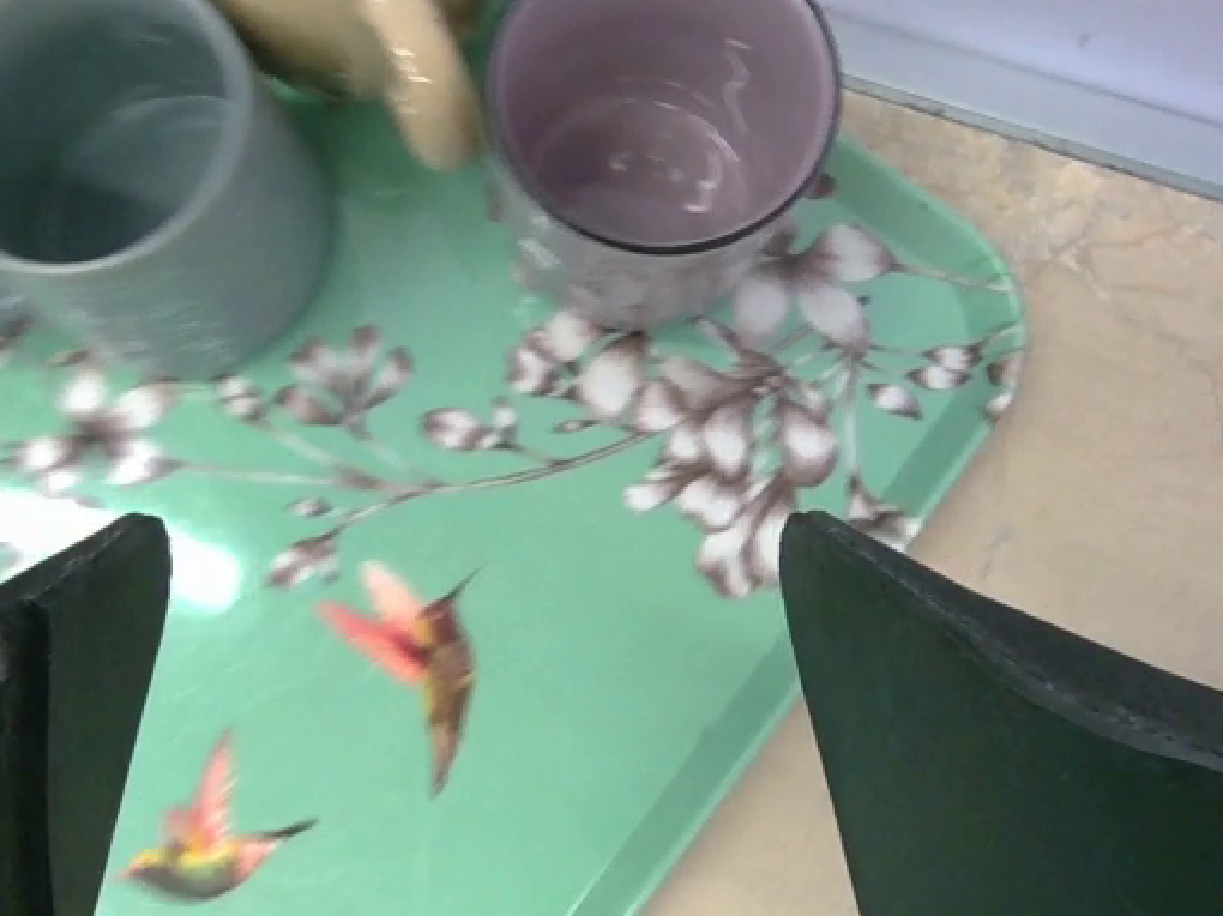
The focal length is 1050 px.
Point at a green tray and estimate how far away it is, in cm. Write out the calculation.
Location: (567, 468)
Edges: (27, 333), (696, 828)
Size in the image = sqrt((696 - 27)^2 + (828 - 333)^2) = 832 px
Real size: about 26.4 cm
Depth = focal length * real size / size in the image = 1050 * 26.4 / 832 = 33.3 cm
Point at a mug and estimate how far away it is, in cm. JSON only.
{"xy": [109, 161], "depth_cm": 34.1}
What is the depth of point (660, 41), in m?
0.31
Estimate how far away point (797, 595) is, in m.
0.14
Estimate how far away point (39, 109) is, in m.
0.31
